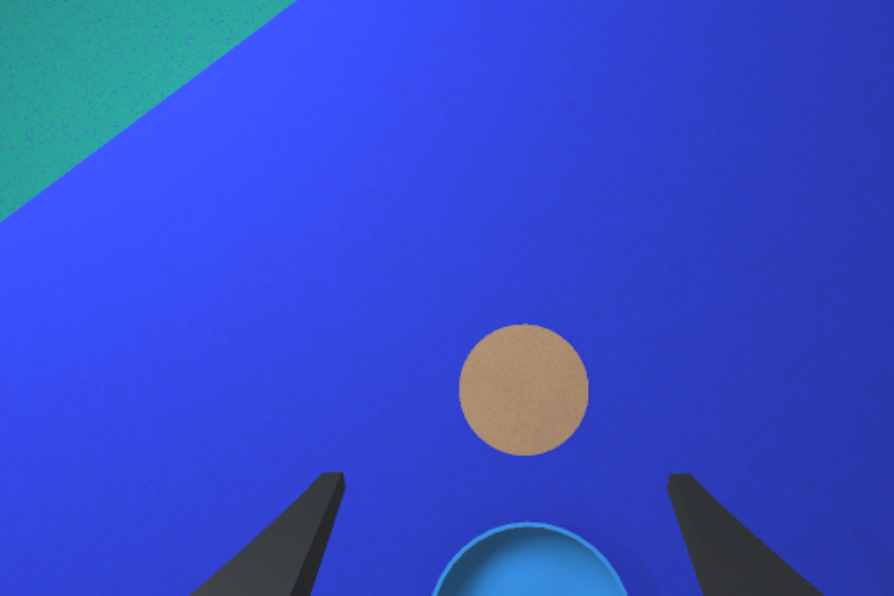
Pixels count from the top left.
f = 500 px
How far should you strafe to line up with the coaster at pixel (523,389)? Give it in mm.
Right by 17 mm.
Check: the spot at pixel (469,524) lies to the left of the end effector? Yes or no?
Yes.
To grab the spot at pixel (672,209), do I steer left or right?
Right.
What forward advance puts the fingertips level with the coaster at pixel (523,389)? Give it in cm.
23.7 cm.
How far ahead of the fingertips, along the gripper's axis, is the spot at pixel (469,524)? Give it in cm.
17.9 cm.
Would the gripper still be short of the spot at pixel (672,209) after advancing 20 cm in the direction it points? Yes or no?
Yes.
